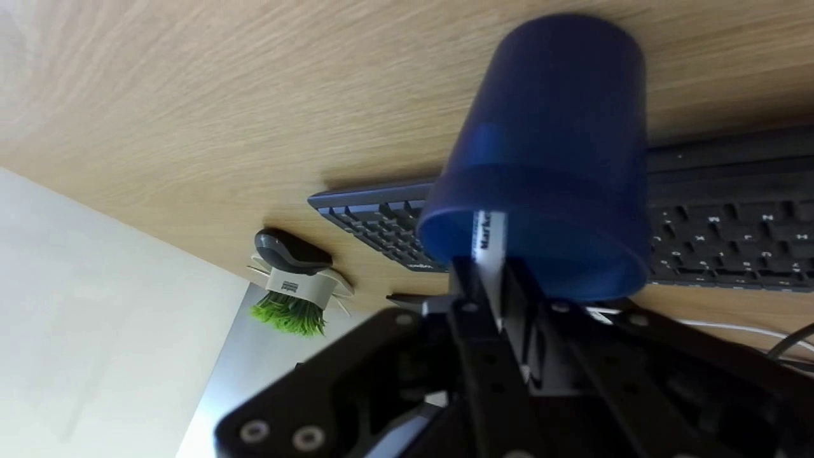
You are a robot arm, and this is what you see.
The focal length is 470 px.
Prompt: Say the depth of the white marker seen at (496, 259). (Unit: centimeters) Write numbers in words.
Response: sixteen centimetres

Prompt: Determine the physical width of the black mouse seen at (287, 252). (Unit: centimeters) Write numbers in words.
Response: four centimetres

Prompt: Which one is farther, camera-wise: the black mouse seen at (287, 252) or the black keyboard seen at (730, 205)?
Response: the black mouse

